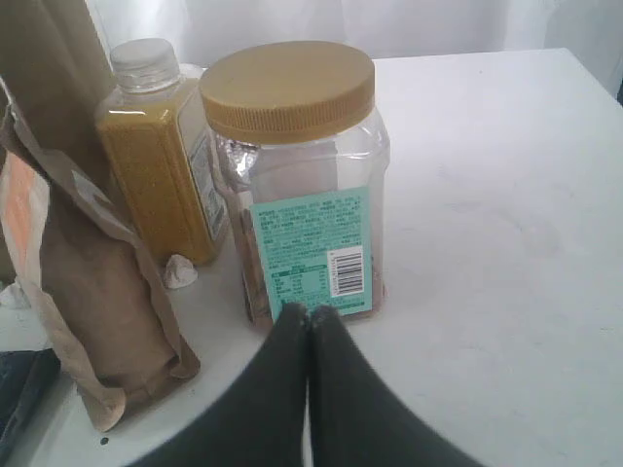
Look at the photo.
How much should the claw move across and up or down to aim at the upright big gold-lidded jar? left: 0.4 cm and up: 0.9 cm
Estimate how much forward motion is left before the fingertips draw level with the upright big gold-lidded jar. 13.3 cm
